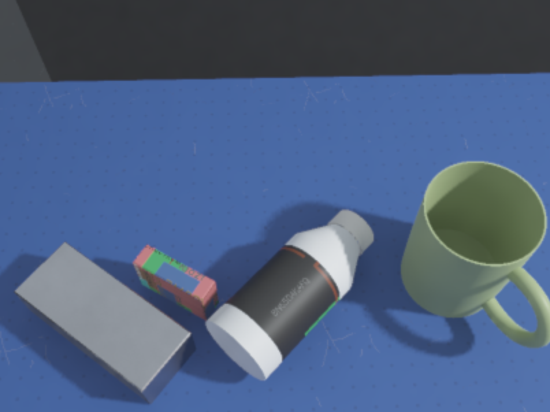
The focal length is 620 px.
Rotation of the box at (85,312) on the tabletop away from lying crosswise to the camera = 36 degrees
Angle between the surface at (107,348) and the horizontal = 0 degrees
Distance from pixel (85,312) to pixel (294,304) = 12.8 centimetres
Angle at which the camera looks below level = 58 degrees
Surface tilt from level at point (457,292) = 88 degrees
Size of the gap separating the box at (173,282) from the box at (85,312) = 1.4 centimetres
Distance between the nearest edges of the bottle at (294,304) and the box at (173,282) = 1.0 centimetres
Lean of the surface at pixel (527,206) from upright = 0 degrees
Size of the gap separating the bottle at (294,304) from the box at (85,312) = 1.1 centimetres
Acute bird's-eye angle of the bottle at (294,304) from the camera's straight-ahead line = 41 degrees
